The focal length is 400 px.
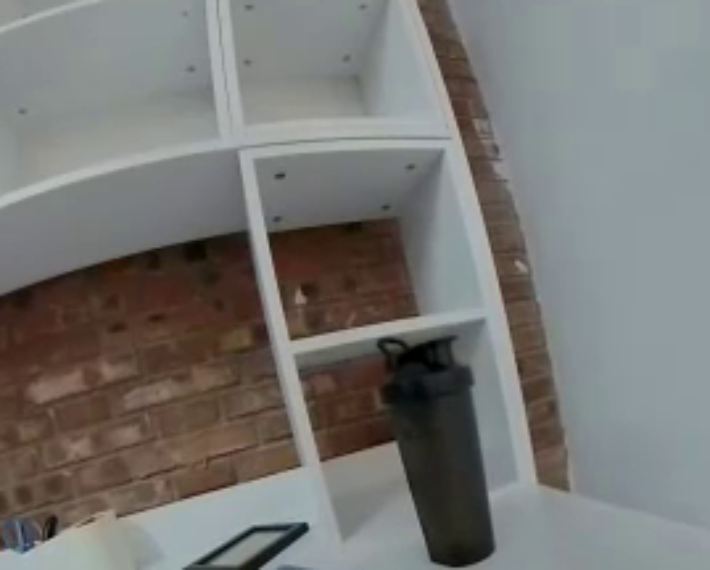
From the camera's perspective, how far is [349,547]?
400mm

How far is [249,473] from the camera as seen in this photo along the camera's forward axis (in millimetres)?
665

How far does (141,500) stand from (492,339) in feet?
2.163

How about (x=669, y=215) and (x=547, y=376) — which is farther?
(x=547, y=376)

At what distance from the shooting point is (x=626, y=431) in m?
0.636

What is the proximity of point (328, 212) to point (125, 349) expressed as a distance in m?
0.431

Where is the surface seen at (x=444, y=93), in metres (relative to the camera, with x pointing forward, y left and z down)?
(0.597, -0.123, -0.288)

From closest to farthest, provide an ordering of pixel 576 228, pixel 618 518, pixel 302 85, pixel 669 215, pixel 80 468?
pixel 618 518 → pixel 669 215 → pixel 80 468 → pixel 576 228 → pixel 302 85

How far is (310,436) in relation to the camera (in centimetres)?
42.4

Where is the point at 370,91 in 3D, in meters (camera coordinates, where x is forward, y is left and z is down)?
(0.794, -0.024, -0.377)

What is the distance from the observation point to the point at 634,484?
0.604 metres

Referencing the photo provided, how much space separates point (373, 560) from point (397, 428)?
0.517 ft

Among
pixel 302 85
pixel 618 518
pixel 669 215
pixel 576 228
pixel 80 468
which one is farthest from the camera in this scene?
pixel 302 85

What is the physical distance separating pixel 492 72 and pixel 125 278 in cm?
92.3

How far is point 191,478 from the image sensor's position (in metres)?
0.643

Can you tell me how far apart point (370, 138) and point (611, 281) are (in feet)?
1.632

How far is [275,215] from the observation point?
66.5 centimetres

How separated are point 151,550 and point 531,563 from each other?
1.935ft

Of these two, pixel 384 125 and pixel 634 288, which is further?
pixel 634 288

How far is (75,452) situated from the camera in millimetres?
618

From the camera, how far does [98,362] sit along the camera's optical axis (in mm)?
673

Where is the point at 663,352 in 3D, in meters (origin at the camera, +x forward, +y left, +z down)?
(0.561, -0.521, 0.080)
